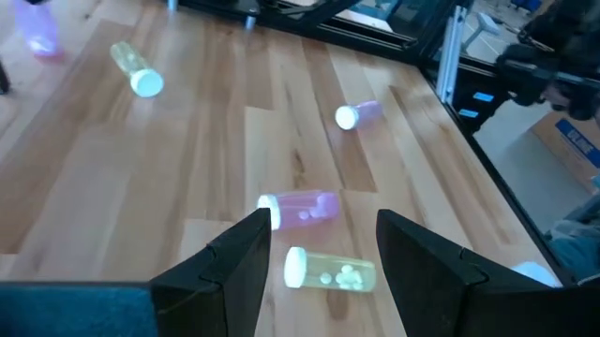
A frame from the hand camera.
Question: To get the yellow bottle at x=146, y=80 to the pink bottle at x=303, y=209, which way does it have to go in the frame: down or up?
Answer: down

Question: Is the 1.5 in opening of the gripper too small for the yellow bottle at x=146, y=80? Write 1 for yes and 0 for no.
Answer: 0

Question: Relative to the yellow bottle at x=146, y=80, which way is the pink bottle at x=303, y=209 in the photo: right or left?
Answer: right

